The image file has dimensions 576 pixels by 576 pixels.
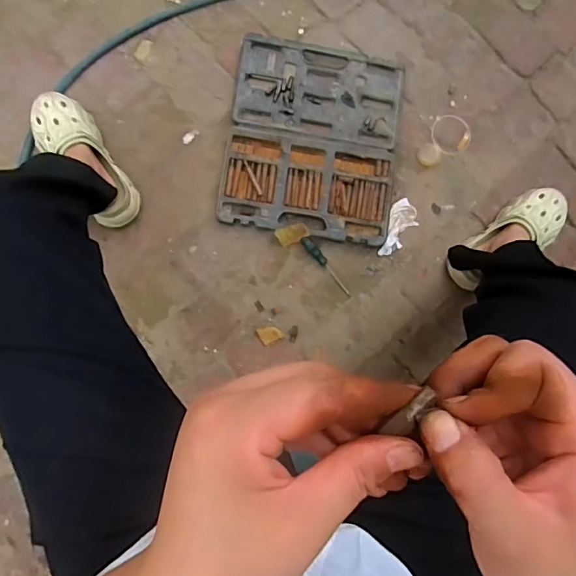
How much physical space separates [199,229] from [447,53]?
645 mm

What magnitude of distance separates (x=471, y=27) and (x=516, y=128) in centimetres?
24.2

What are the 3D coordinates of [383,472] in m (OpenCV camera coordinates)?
(0.037, 0.072, 0.187)

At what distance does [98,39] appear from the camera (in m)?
0.96

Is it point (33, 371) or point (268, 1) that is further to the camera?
point (268, 1)

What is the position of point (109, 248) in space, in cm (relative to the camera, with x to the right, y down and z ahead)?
(-34.1, -7.5, 91.2)

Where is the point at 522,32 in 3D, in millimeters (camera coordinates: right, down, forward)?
(508, -553, 1039)

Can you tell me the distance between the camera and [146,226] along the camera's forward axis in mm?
932

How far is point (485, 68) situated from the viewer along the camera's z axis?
102.1cm

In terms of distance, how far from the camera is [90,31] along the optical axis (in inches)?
37.95

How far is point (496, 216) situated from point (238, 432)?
3.099 ft

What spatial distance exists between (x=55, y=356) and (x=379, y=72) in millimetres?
825

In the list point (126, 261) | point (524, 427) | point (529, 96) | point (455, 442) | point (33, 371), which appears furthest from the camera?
point (529, 96)

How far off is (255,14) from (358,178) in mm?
409

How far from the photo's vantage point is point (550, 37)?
1.04 m

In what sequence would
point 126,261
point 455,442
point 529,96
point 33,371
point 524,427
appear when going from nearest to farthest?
point 455,442
point 524,427
point 33,371
point 126,261
point 529,96

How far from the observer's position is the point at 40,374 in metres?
0.48

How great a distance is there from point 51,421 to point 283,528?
1.313 feet

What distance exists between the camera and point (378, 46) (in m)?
1.00

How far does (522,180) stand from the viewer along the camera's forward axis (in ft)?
3.28

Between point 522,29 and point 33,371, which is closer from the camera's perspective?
point 33,371

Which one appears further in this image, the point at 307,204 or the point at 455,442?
the point at 307,204

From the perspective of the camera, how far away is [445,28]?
40.17 inches
